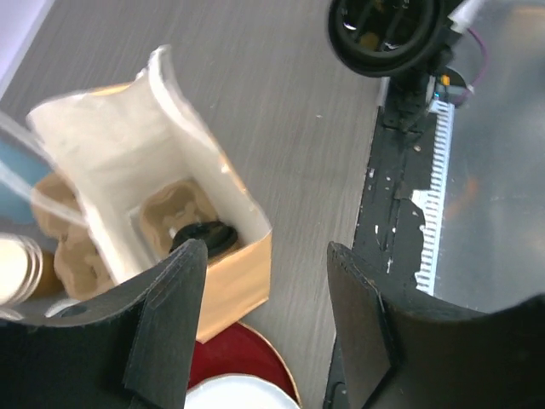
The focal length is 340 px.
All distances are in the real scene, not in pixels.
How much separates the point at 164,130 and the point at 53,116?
117 mm

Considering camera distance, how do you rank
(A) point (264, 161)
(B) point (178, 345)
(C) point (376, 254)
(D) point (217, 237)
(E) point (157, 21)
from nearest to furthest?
(B) point (178, 345) → (D) point (217, 237) → (C) point (376, 254) → (A) point (264, 161) → (E) point (157, 21)

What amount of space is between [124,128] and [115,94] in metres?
0.047

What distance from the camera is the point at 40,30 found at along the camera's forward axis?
26.70 inches

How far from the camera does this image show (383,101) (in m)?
0.591

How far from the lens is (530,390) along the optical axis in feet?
0.127

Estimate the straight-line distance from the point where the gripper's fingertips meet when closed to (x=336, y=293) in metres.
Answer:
0.038

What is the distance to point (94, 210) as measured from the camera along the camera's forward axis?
0.266 meters

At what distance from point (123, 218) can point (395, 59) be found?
0.399 meters

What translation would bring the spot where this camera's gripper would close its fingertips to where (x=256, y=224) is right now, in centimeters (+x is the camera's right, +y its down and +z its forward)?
(-1.0, -0.3, 12.9)

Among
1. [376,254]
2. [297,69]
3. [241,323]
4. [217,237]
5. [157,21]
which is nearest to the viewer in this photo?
[217,237]

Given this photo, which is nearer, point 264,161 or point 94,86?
point 264,161

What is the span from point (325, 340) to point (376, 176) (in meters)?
0.270

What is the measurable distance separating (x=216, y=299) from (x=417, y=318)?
0.269 m

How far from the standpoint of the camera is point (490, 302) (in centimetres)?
48.6

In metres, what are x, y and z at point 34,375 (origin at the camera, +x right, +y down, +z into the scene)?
(-0.033, 0.024, 0.046)

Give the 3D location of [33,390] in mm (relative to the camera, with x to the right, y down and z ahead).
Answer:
(-33, 26, 46)

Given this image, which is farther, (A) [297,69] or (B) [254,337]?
(A) [297,69]

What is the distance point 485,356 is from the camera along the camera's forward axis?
0.151 feet

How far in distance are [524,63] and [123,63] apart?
2.456 ft

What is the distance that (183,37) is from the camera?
2.150 ft

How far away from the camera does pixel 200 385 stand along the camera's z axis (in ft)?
1.431

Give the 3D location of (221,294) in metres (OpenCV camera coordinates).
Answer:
(-0.047, 0.080, 0.305)

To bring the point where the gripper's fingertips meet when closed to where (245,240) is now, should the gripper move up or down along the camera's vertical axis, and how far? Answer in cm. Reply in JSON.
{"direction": "down", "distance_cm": 2.4}

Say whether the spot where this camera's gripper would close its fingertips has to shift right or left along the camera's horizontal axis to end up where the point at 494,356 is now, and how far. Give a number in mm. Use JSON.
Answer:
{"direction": "right", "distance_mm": 33}

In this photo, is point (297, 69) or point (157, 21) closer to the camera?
point (297, 69)

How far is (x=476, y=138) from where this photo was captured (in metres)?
0.562
